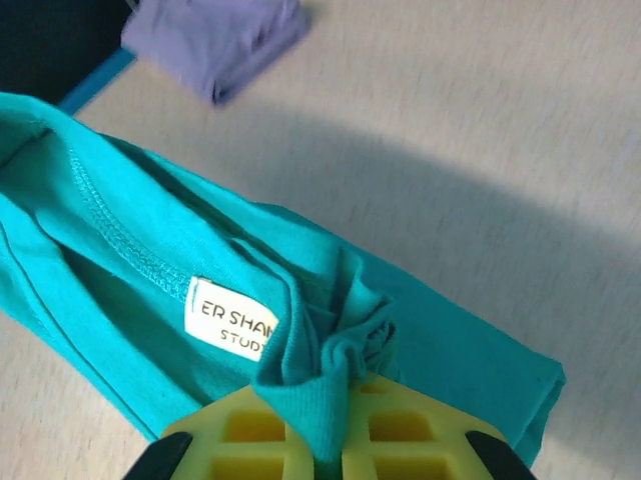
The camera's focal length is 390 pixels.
Which is nearer to us in this shot, the point at (396, 266) or the white label at (228, 322)?
the white label at (228, 322)
Does the camera see the point at (33, 230) from a shorter distance than the point at (254, 106)?
yes
What's the z-distance of the point at (588, 365) from the camera, in m?
around 0.237 metres
Less than 1 metre from the camera: is that where the point at (112, 74) is?
yes
Identify whichever of the point at (331, 395) and the point at (399, 137) lies farther from the camera.
the point at (399, 137)
How far are the white label at (228, 322) and the point at (588, 365) from each other, in m?
around 0.238 metres
So how far is the point at (399, 137) from the point at (331, 395), in m?
around 0.335 metres
Estimate, in the real 3D scene, the distance from the point at (33, 230) to the point at (112, 74). In m, please.
around 0.570 metres
